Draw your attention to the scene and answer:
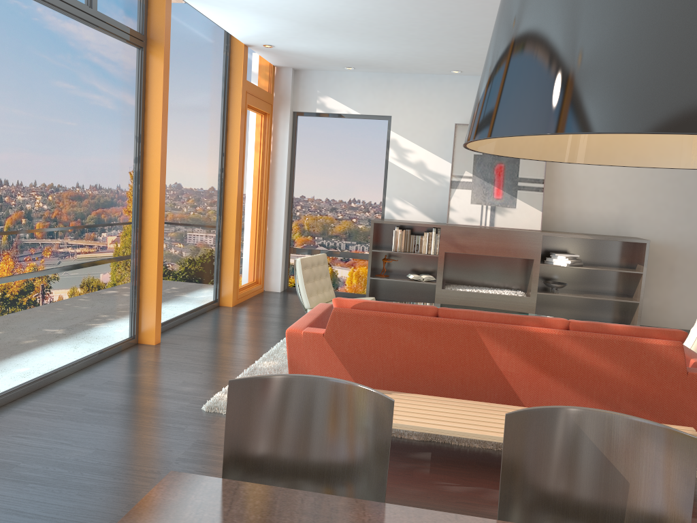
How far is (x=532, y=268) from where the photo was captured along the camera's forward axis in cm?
752

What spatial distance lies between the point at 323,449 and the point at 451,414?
64.6 inches

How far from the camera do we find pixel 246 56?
7.23 metres

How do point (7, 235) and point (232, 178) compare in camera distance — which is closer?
point (7, 235)

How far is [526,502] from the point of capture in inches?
64.5

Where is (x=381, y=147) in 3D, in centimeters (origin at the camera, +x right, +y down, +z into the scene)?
(46, -152, 844)

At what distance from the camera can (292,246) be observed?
880 centimetres

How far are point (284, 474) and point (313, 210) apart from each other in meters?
7.04

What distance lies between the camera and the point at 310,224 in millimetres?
8720

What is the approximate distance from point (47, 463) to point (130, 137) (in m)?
2.93

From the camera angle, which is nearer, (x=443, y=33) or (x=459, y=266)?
(x=443, y=33)

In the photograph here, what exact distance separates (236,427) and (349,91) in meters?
7.20

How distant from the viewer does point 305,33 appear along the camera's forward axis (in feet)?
21.0

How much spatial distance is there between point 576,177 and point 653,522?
22.9 feet

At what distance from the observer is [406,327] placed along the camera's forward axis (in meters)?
3.63

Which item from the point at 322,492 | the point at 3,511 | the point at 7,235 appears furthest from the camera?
the point at 7,235

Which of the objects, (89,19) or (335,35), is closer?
(89,19)

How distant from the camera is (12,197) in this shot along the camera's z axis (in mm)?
3861

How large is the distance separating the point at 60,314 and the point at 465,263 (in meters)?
4.84

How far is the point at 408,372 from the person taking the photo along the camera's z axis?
3711 millimetres

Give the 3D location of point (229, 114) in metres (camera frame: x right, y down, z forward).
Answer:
(-1.42, -1.70, 7.21)

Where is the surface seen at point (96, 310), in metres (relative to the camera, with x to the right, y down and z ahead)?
(-2.04, 0.44, 4.89)

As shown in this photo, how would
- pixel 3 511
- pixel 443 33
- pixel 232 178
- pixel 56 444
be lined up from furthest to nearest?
1. pixel 232 178
2. pixel 443 33
3. pixel 56 444
4. pixel 3 511
